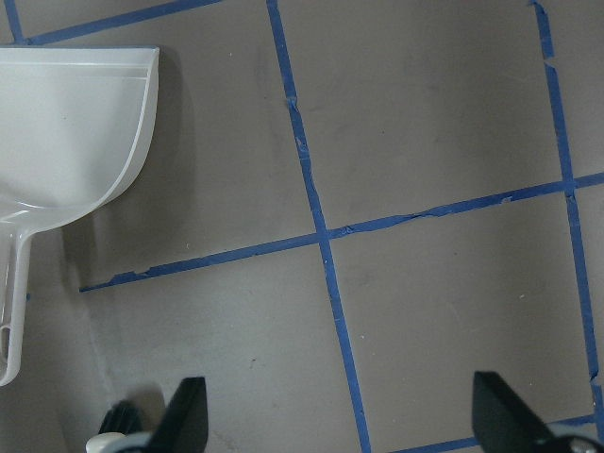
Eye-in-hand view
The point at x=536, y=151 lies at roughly 412 mm from the camera.
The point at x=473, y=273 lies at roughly 427 mm from the camera.
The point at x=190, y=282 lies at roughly 438 mm from the camera.
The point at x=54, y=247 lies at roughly 439 mm from the camera.
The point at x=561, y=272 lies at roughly 424 mm from the camera.
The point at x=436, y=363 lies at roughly 439 mm from the camera.
